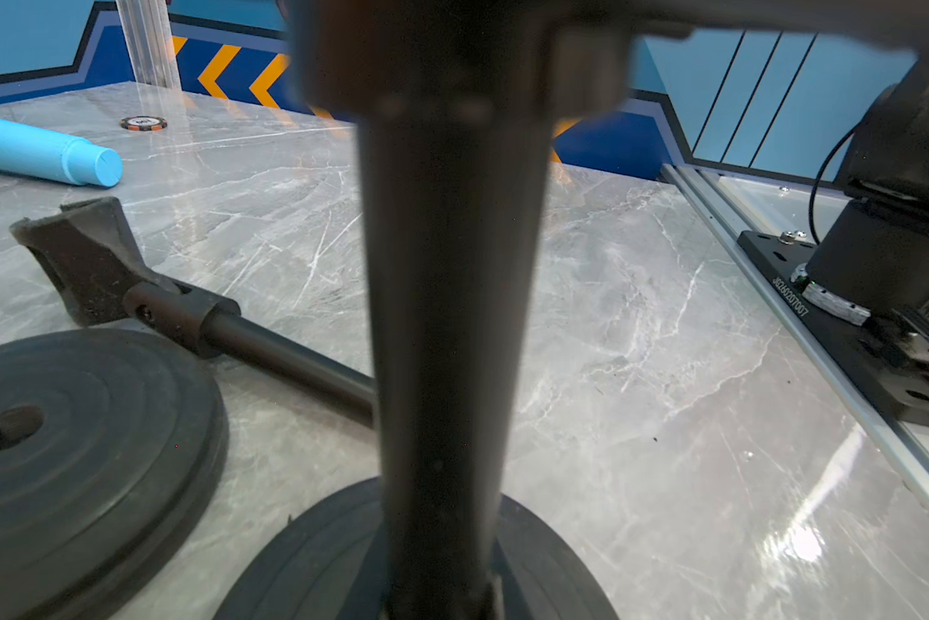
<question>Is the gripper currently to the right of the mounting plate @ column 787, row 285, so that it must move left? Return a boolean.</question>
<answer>False</answer>
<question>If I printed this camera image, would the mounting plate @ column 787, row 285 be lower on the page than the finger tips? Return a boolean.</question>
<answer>False</answer>
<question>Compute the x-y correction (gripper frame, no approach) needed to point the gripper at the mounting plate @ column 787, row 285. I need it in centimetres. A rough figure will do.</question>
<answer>25 centimeters right and 4 centimeters down</answer>
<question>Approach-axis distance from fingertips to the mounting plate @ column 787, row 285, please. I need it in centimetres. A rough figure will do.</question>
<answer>21 centimeters</answer>
